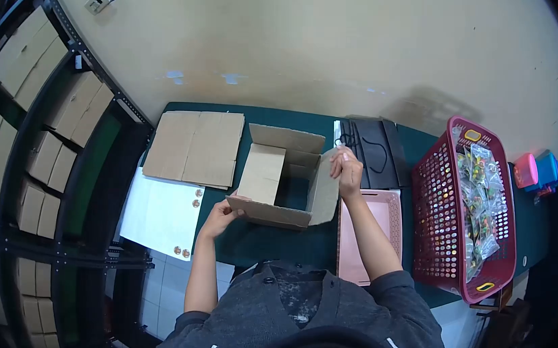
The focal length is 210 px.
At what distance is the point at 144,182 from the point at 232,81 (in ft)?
1.812

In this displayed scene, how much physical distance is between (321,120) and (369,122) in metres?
0.205

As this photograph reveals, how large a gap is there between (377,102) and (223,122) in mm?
624

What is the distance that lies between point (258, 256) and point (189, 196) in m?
0.338

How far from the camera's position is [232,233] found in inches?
26.48

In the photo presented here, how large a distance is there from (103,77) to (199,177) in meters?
0.719

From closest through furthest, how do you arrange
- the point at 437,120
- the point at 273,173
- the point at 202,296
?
the point at 202,296 < the point at 273,173 < the point at 437,120

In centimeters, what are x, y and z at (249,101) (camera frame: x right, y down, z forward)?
(-11.9, -29.4, 80.3)

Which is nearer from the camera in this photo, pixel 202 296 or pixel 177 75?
pixel 202 296

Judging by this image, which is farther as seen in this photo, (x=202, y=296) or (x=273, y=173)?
(x=273, y=173)

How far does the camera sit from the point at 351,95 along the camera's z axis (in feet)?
2.395

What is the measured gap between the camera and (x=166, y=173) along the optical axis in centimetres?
73.9

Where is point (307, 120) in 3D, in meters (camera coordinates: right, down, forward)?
(0.119, -0.226, 0.851)

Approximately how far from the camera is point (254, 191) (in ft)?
1.737

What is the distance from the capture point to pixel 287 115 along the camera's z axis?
84.6cm

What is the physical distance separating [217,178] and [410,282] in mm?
670

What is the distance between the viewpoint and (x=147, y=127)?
114.9cm

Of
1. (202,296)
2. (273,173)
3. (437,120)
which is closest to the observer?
(202,296)

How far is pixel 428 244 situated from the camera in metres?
0.509

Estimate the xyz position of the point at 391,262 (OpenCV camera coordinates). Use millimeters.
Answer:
(254, 200, 385)

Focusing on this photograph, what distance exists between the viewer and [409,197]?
0.707m

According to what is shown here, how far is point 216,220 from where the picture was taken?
47.0cm

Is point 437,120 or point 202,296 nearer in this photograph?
point 202,296
